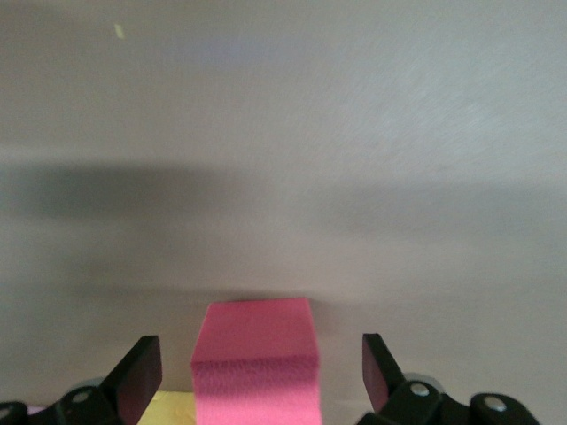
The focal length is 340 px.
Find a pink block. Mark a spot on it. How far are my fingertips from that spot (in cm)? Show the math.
Where the fingertips would meet: pixel (263, 338), depth ~ 16.4 cm
Pink block: pixel (254, 362), depth ~ 15.3 cm
Forward = object depth - fingertip depth = 15.3 - 16.4 = -1.1 cm
Right of the fingertips ~ -0.3 cm
Down from the fingertips ~ 0.7 cm
Distance = sqrt(forward**2 + right**2 + down**2) = sqrt((-1.1)**2 + (-0.3)**2 + 0.7**2) = 1.3 cm
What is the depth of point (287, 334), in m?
0.17
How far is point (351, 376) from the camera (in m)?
0.22
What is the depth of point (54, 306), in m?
0.21
